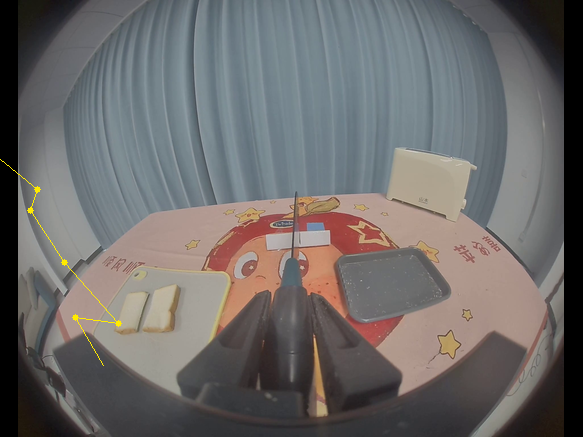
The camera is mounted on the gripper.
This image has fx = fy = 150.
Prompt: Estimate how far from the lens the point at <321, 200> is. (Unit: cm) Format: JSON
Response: {"value_cm": 44.1}

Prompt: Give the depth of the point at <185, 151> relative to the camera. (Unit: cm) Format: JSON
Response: {"value_cm": 82.9}

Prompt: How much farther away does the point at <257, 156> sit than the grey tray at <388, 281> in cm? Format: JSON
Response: {"value_cm": 72.3}

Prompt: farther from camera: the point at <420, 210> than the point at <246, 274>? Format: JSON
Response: {"value": true}

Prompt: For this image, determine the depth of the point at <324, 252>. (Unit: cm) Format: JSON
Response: {"value_cm": 24.7}

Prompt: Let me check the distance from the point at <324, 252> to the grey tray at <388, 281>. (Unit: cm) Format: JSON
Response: {"value_cm": 11.1}

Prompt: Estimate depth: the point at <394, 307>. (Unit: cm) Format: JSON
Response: {"value_cm": 13.9}

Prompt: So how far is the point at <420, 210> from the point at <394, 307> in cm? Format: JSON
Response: {"value_cm": 33.9}

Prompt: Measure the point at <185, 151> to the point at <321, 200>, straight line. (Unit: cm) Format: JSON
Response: {"value_cm": 99.8}

